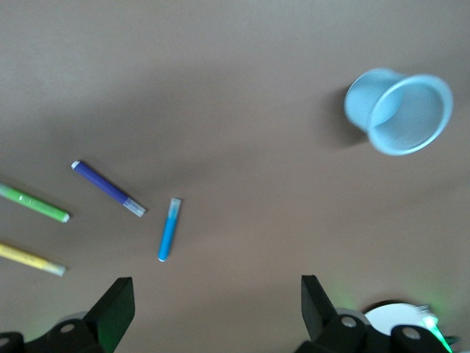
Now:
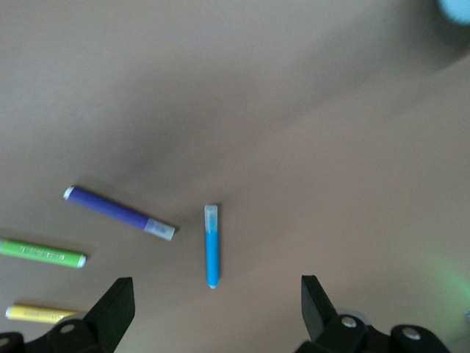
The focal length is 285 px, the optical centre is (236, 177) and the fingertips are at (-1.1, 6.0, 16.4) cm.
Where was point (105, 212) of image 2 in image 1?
[98, 185]
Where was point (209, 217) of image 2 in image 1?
[172, 207]
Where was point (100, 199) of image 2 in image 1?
[97, 175]
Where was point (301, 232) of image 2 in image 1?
[237, 233]
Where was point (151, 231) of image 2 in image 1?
[127, 207]
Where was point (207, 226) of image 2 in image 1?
[169, 213]
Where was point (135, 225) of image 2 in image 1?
[117, 200]
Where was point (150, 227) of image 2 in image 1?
[128, 204]
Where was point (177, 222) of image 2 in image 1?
[148, 205]
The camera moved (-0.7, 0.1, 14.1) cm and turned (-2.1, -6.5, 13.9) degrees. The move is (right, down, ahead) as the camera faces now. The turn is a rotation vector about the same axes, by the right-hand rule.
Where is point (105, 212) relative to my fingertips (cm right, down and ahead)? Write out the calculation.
Same point in image 1: (98, 185)
Lens distortion: small
With the camera's turn undone = (98, 185) rotated by (2.1, 6.5, -13.9) degrees = (140, 202)
Disparity in x = 140 - 105 = 35 px
Pixels from centre = 140 - 236 = -96 px
Depth = (focal length * move right - pixels from centre * move ahead) / disparity = (285 * (-0.7) - (-96) * 14.1) / 35 = (-199.5 - (-1353.6)) / 35 = 1154.1 / 35 = 33.0 cm
Right of the camera ≈ -15.3 cm
Down from the camera ≈ 4.0 cm
Offset = (right, down, depth) - fingertips = (-15.3, 4.0, 33.0) - (-1.1, 6.0, 16.4) = (-14.2, -2.0, 16.6) cm
Between the fingers? no
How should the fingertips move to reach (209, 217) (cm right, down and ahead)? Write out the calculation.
Same point in image 1: (172, 207)
Lens distortion: small, but the shift is too small to rely on once the turn is undone
Estimated depth ≈ 35.0 cm
Right of the camera = (x - centre x) * depth / focal length = (209 - 236) * 35.0 / 285 = -3.3 cm
Down from the camera = (y - centre y) * depth / focal length = (217 - 177) * 35.0 / 285 = 4.9 cm
Offset = (right, down, depth) - fingertips = (-3.3, 4.9, 35.0) - (-1.1, 6.0, 16.4) = (-2.2, -1.1, 18.6) cm
Between the fingers? no
